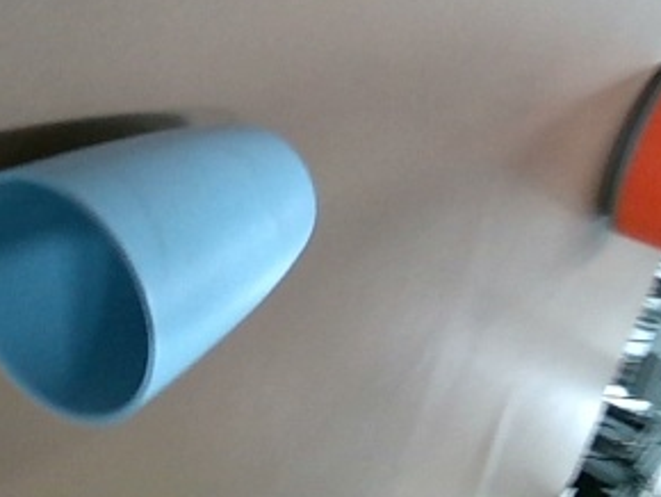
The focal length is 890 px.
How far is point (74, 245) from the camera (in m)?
0.28
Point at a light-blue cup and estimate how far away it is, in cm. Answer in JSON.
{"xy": [85, 292], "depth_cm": 28.7}
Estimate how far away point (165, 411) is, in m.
0.39
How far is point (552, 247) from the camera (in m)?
0.79
